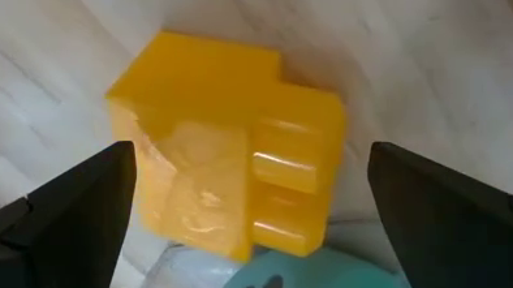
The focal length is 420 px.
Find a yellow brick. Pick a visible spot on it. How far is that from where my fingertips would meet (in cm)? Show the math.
Where the fingertips would meet: pixel (258, 161), depth ≈ 11.0 cm
Yellow brick: pixel (228, 159), depth ≈ 10.6 cm
Ahead = object depth - fingertip depth = 10.6 - 11.0 = -0.4 cm
Right of the fingertips ≈ -0.8 cm
Down from the fingertips ≈ -0.1 cm
Distance = sqrt(ahead^2 + right^2 + down^2) = sqrt((-0.4)^2 + (-0.8)^2 + (-0.1)^2) = 0.9 cm
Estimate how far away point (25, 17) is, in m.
0.144
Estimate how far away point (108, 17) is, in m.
0.129
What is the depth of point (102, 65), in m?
0.145
